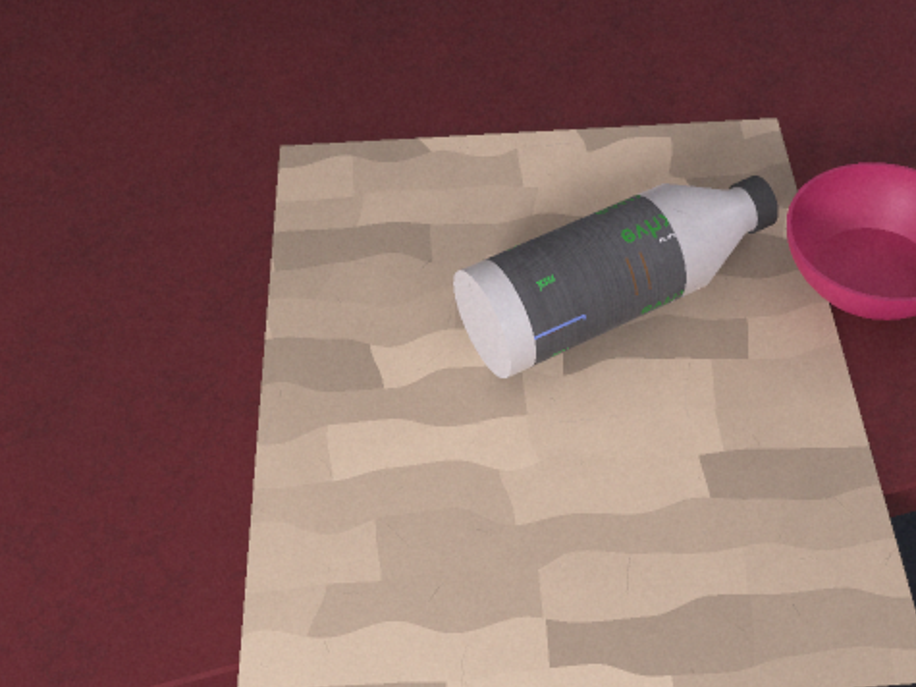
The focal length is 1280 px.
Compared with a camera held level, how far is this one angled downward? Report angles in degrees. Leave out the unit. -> 48
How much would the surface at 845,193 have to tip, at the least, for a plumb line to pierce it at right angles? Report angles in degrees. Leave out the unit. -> 63
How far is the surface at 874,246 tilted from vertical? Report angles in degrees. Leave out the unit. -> 90
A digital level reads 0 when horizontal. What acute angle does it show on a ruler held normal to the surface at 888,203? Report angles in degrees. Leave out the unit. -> 33
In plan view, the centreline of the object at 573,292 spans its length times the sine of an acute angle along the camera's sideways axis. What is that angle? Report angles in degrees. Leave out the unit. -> 66
